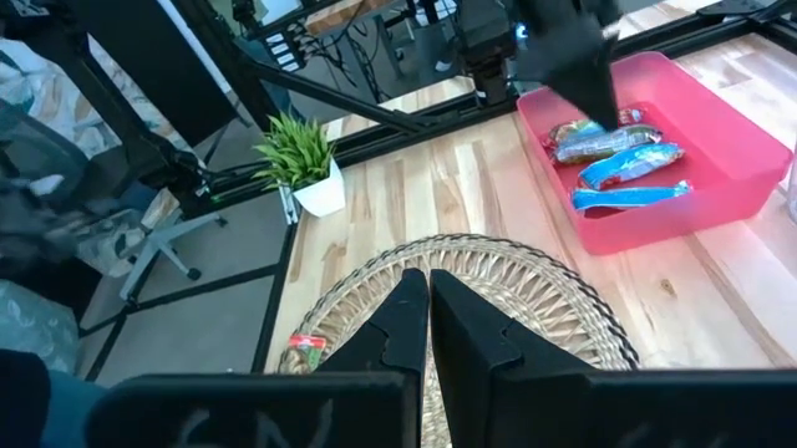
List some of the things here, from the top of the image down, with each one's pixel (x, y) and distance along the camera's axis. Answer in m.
- green potted plant: [298, 156], 0.572 m
- blue candy wrapper: [628, 164], 0.460 m
- pink plastic bin: [731, 166], 0.418 m
- blue candy wrapper: [582, 199], 0.448 m
- gray office chair: [126, 242], 2.272 m
- round woven placemat: [532, 288], 0.420 m
- red green candy packet: [311, 347], 0.462 m

